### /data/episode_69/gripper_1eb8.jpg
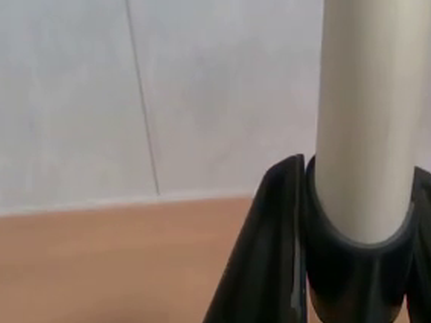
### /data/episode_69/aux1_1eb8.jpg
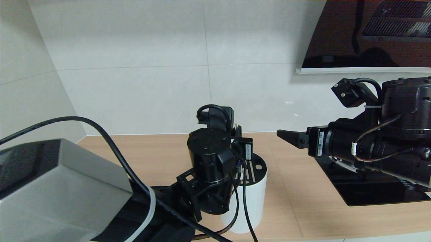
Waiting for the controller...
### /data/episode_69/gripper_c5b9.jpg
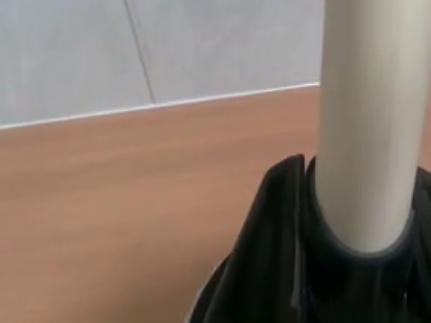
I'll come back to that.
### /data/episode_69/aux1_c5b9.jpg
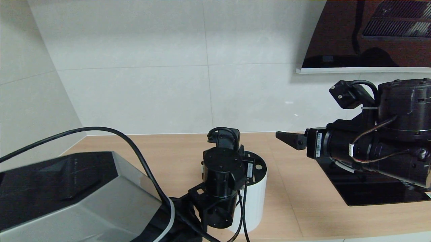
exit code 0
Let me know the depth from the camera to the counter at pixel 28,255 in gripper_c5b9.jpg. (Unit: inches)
Approx. 18.3 inches
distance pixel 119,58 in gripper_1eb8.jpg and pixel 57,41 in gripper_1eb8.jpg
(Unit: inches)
Approx. 2.6 inches
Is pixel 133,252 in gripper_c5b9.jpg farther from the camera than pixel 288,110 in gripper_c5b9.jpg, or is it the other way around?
Pixel 288,110 in gripper_c5b9.jpg
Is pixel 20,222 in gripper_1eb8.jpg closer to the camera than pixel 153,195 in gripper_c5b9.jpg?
Nope
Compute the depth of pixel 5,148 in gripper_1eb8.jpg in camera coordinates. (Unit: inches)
Approx. 26.9 inches
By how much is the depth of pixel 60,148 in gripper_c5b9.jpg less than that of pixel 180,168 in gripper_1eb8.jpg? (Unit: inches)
4.7 inches
